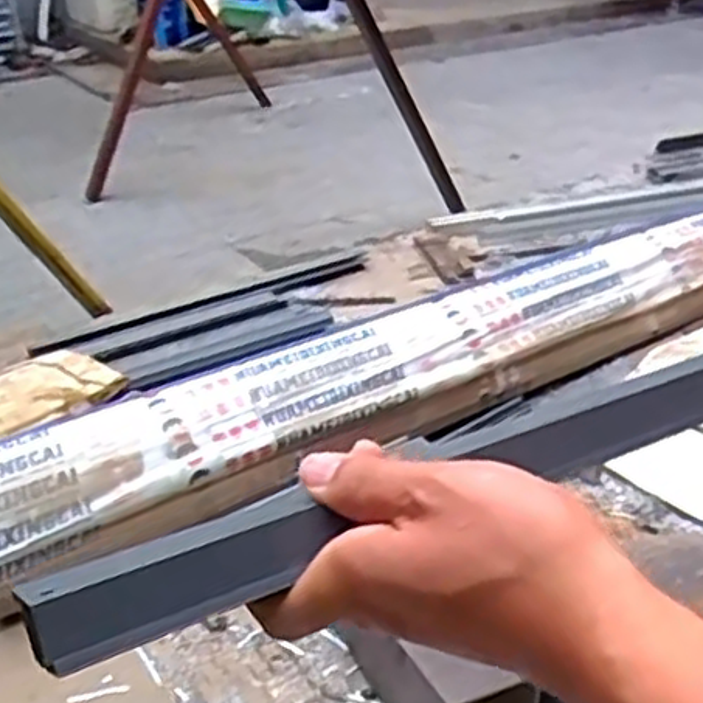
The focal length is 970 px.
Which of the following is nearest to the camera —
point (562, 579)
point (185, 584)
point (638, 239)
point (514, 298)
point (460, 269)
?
point (562, 579)

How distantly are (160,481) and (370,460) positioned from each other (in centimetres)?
53.6

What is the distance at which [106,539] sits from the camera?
849mm

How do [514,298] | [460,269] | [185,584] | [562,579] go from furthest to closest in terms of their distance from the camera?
[460,269] > [514,298] > [185,584] > [562,579]

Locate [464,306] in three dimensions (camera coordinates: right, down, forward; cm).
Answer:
(12.8, -5.0, 109.0)

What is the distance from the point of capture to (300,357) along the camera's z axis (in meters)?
0.986

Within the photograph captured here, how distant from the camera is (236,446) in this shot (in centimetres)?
90.1

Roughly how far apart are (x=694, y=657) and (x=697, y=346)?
97.2cm

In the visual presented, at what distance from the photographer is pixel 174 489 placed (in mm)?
872

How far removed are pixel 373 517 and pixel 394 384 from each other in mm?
640

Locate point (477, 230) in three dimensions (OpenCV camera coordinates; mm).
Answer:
(194, -186, 1499)

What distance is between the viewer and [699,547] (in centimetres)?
90.9

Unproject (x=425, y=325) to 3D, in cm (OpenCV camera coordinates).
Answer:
(8.1, -2.8, 105.3)

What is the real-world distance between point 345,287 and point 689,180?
2.256 feet

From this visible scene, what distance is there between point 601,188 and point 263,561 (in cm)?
142.3

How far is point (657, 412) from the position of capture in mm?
463

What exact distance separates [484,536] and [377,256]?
1.144 meters

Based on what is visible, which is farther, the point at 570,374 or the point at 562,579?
the point at 570,374

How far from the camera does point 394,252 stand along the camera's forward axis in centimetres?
147.3

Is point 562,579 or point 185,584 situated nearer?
point 562,579

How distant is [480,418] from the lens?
105.2 cm

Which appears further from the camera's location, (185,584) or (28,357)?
(28,357)

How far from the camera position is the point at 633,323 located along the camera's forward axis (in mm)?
1178
